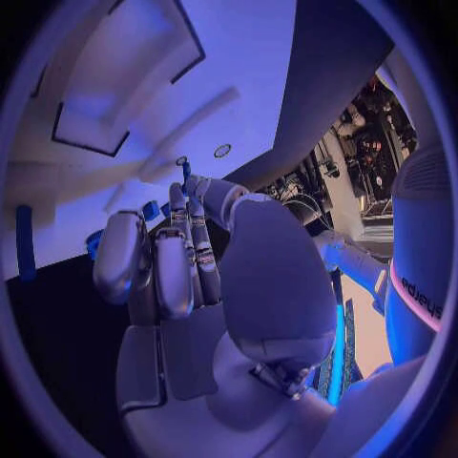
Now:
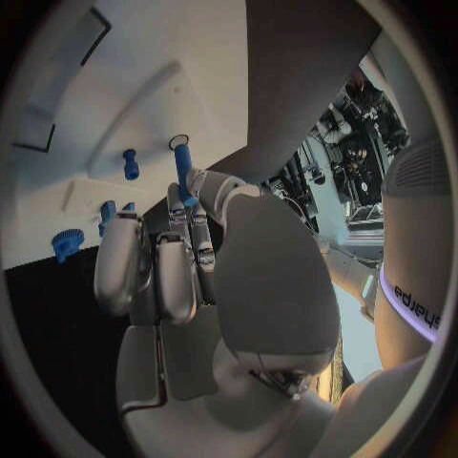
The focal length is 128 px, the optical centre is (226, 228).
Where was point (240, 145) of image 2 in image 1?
[267, 148]
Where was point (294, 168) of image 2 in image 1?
[309, 163]
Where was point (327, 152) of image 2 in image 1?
[341, 144]
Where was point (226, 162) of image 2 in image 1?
[254, 162]
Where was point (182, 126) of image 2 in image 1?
[228, 137]
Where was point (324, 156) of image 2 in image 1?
[338, 148]
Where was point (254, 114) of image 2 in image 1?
[282, 125]
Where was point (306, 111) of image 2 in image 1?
[325, 117]
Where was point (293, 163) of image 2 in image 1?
[309, 159]
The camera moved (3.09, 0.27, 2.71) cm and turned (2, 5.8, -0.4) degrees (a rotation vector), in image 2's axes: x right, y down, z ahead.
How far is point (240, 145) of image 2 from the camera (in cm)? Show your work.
Same point in image 1: (267, 148)
Lens distortion: too large to triangulate
Depth by eye ≈ 20.0 cm
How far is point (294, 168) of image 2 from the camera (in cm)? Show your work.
Same point in image 1: (309, 163)
Lens distortion: too large to triangulate
Depth by eye ≈ 50.0 cm
